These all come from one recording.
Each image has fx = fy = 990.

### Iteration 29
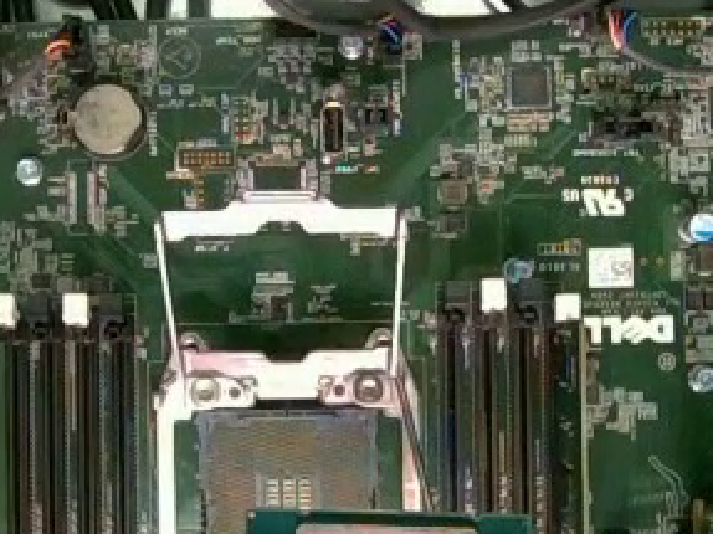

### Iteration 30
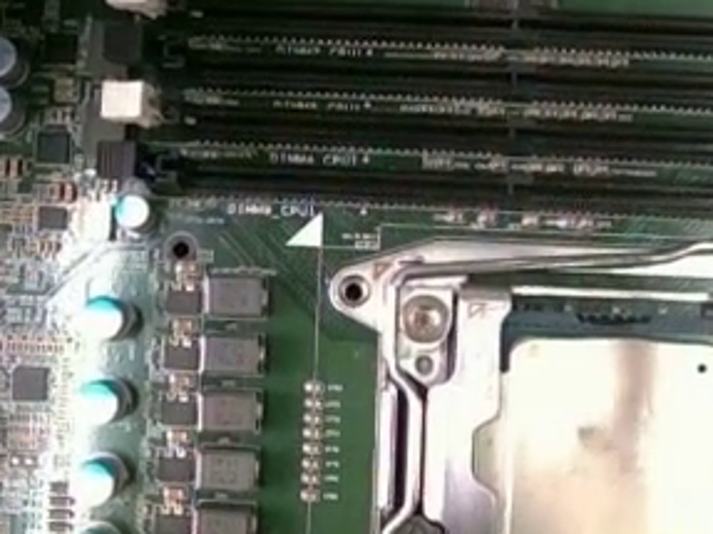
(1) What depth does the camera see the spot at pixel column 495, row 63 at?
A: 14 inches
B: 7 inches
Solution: B
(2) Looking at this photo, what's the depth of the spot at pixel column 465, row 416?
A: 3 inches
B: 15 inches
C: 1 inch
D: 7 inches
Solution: D
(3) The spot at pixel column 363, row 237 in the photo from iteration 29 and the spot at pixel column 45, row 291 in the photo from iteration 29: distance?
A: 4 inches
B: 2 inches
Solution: A
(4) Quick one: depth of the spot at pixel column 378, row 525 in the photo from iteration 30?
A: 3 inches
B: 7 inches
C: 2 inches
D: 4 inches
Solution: B
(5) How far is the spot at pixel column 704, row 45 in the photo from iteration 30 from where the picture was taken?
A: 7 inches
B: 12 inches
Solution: A
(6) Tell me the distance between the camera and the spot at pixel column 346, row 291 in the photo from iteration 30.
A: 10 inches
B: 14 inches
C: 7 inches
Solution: C
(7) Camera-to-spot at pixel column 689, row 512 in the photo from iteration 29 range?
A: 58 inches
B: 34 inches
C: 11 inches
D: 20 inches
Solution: C
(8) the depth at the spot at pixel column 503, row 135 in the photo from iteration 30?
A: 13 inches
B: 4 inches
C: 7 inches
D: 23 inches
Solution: C
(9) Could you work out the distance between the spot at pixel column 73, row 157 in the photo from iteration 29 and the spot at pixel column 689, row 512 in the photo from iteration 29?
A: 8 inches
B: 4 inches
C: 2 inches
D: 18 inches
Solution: A
